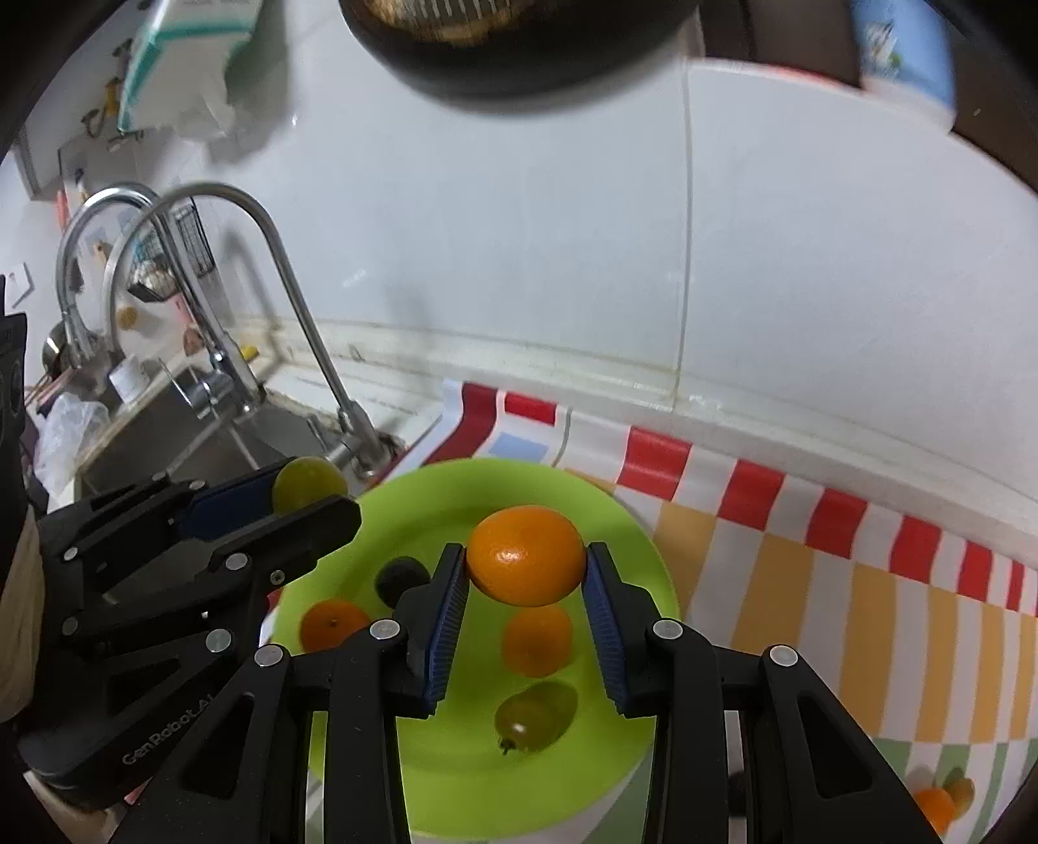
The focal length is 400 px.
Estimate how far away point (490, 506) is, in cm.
24.4
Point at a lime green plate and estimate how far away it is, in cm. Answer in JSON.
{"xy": [513, 783], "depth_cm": 12.7}
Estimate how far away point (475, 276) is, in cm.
26.2
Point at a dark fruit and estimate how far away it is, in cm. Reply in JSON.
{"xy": [401, 572], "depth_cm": 19.5}
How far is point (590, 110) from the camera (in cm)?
14.8
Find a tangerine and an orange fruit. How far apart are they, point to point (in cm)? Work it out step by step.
Tangerine: pixel (329, 622), depth ≈ 16.5 cm
Orange fruit: pixel (524, 555), depth ≈ 10.5 cm
Offset across the image ≈ 11.1 cm
Depth offset = 16.5 − 10.5 = 6.0 cm
Distance = √(offset across the image² + depth offset²) = √(11.1² + 6.0²) = 12.6 cm
